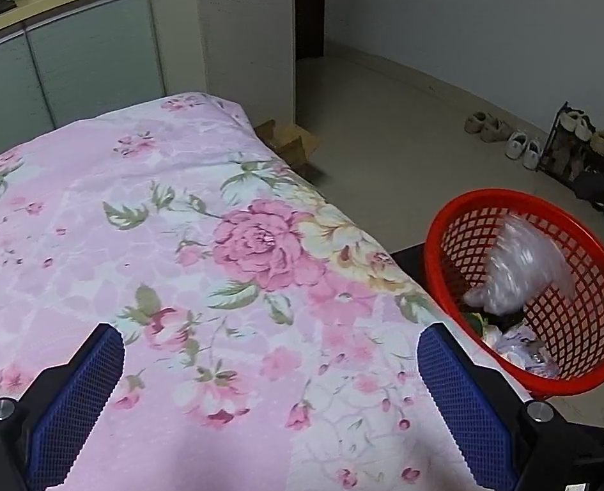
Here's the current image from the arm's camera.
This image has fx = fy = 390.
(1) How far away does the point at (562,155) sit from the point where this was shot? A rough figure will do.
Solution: 141 centimeters
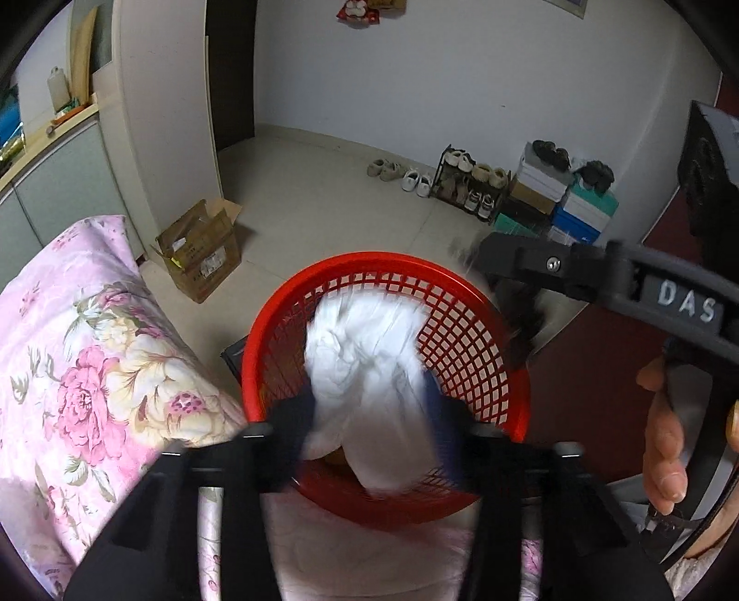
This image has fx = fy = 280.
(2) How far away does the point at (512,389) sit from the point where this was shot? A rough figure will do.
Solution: 19 centimeters
